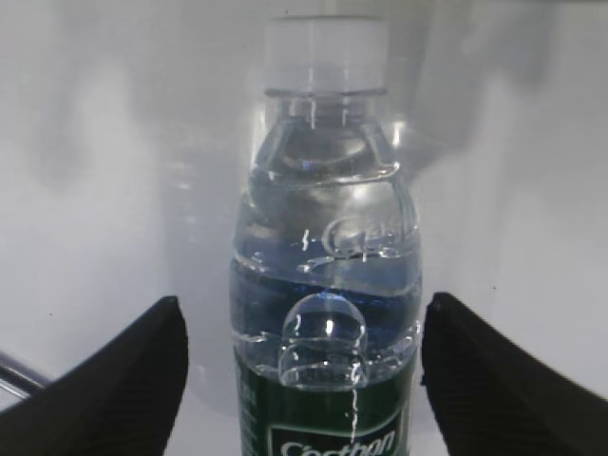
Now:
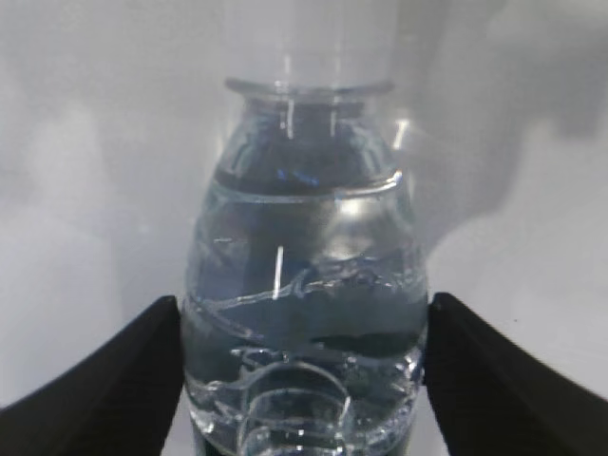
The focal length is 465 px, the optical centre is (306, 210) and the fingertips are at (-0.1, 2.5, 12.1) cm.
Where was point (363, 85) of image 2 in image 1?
[365, 90]
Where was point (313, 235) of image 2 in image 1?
[332, 214]
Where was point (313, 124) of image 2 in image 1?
[329, 120]
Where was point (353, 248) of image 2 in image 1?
[363, 225]
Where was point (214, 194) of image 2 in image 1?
[252, 183]
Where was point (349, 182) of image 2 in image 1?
[358, 170]
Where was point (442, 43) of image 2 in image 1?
[426, 57]
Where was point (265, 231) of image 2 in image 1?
[294, 212]
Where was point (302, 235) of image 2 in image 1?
[323, 214]
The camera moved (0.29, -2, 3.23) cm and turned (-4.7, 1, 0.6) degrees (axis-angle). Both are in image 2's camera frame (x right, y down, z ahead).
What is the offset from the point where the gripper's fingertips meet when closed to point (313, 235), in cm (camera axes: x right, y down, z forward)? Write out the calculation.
Match in image 1: (332, 214)
Lens distortion: small
Corrected for the turn = (332, 214) rotated by (4.7, -1, -0.6) degrees = (324, 176)
Disparity in y = 176 - 235 = -59 px
Pixels from centre = 176 - 210 = -34 px
Depth = (focal length * move down - pixels from centre * move ahead) / disparity = (465 * (-2) - (-34) * 3.23) / (-59) = (-930 - (-109.82)) / (-59) = -820.18 / (-59) = 13.9 cm
Right of the camera = (x - centre x) * depth / focal length = (313 - 306) * 13.9 / 465 = 0.2 cm
Down from the camera = (y - centre y) * depth / focal length = (235 - 210) * 13.9 / 465 = 0.7 cm
From the fingertips = (right, down, depth) - fingertips = (0.2, 0.7, 13.9) - (-0.1, 2.5, 12.1) = (0.3, -1.8, 1.8) cm
Is that point where the fingertips would close? no
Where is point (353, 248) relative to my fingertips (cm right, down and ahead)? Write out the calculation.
Match in image 1: (363, 225)
Lens distortion: small
Corrected for the turn = (363, 225) rotated by (4.7, -1, -0.6) degrees = (355, 186)
Disparity in y = 186 - 248 = -62 px
Pixels from centre = 186 - 210 = -24 px
Depth = (focal length * move down - pixels from centre * move ahead) / disparity = (465 * (-2) - (-24) * 3.23) / (-62) = (-930 - (-77.52)) / (-62) = -852.48 / (-62) = 13.7 cm
Right of the camera = (x - centre x) * depth / focal length = (353 - 306) * 13.7 / 465 = 1.4 cm
Down from the camera = (y - centre y) * depth / focal length = (248 - 210) * 13.7 / 465 = 1.1 cm
From the fingertips = (right, down, depth) - fingertips = (1.4, 1.1, 13.7) - (-0.1, 2.5, 12.1) = (1.5, -1.4, 1.6) cm
Is that point where the fingertips would close? no
